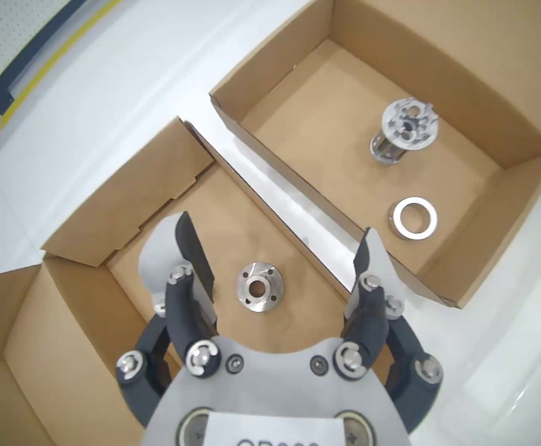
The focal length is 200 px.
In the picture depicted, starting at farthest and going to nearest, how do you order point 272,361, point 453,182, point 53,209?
point 53,209
point 453,182
point 272,361

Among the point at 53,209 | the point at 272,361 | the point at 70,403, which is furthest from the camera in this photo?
the point at 53,209

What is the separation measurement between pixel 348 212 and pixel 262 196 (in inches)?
4.15

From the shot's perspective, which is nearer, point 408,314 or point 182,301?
point 182,301

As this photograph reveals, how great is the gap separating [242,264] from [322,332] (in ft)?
0.382

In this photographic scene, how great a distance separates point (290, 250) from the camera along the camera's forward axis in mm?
233

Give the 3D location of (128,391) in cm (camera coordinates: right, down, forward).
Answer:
(-4.8, 5.8, 6.5)

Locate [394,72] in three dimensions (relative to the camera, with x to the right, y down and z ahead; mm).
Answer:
(162, -194, 243)

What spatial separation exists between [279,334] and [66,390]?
8.76 inches

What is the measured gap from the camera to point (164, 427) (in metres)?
0.049

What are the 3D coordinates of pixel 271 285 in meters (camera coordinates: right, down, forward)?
(0.006, 0.069, 0.227)

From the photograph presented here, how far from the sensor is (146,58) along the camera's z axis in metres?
0.305

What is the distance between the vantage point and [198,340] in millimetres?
68

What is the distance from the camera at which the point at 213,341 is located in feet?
0.218

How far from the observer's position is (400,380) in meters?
0.070

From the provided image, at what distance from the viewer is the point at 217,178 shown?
0.823 feet

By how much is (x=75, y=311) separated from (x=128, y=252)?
0.083m

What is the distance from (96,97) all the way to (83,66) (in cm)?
8.7

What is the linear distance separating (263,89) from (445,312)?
1.132 feet

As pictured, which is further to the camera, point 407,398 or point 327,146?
point 327,146

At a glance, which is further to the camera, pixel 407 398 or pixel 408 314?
pixel 408 314

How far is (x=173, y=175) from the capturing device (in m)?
0.225

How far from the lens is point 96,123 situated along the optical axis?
0.969ft
